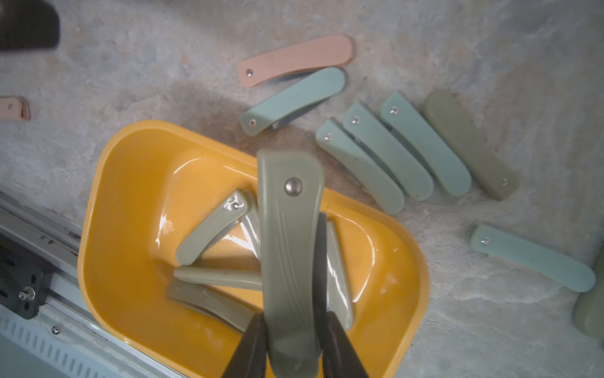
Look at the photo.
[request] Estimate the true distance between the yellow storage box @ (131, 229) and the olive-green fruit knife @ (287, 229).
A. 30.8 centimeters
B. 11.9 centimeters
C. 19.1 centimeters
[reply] C. 19.1 centimeters
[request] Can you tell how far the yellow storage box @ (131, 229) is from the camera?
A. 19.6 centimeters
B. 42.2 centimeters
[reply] A. 19.6 centimeters
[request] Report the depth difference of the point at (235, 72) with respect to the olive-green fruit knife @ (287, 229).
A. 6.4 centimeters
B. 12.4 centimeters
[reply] B. 12.4 centimeters
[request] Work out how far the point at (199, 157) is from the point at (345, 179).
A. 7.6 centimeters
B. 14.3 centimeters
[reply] B. 14.3 centimeters
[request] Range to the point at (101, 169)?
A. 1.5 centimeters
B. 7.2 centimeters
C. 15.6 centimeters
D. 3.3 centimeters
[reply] C. 15.6 centimeters
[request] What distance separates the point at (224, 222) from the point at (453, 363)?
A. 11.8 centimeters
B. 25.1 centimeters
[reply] B. 25.1 centimeters
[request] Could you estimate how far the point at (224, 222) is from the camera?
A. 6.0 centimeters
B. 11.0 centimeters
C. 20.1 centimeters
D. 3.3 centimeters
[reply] C. 20.1 centimeters
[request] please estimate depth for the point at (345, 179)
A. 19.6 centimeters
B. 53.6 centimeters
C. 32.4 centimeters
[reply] A. 19.6 centimeters
